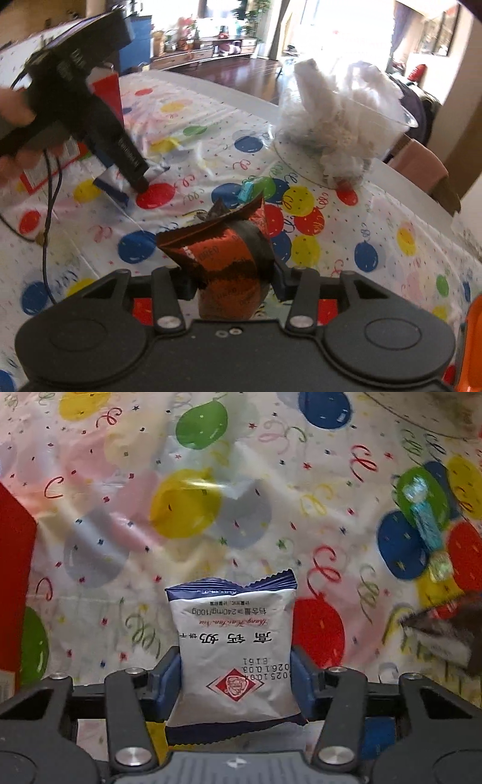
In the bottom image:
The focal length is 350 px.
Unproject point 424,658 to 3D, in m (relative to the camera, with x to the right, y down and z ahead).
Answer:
(0.108, 0.043, 0.181)

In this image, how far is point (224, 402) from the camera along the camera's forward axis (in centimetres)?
22.7

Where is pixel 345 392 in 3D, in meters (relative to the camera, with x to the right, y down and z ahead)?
(0.085, -0.155, 0.238)

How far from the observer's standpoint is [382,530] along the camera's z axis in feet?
0.67

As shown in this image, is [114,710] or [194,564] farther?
[194,564]

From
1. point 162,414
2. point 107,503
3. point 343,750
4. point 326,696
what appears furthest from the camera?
point 162,414

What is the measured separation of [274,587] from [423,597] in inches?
4.21

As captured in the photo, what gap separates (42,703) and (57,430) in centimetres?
21.9

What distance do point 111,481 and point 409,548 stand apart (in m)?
0.20

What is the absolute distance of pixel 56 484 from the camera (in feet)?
0.66

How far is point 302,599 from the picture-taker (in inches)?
7.41

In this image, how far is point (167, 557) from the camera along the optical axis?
0.626 feet

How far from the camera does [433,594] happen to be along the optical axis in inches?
7.60

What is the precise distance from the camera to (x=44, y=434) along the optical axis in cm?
21.5

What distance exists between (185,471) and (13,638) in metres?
0.14

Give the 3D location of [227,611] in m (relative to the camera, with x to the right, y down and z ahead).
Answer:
(-0.005, 0.010, 0.142)

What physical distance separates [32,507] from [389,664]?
0.24m

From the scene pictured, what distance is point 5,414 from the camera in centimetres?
22.1

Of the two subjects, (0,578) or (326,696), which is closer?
(326,696)

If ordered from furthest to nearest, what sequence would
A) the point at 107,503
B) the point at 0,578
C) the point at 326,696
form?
the point at 107,503 → the point at 0,578 → the point at 326,696

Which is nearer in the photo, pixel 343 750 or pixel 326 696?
pixel 343 750

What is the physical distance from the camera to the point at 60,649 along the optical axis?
17.2cm

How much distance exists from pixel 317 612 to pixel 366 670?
43 mm
